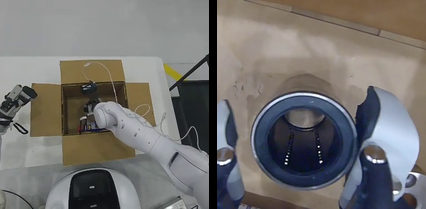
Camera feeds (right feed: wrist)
### For my lab report, what is the width of the metal cylinder at <304, 141>?
A. 78mm
B. 49mm
B

### What's the depth of the metal cylinder at <304, 141> in this frame?
A. 35mm
B. 18mm
C. 67mm
D. 128mm
D

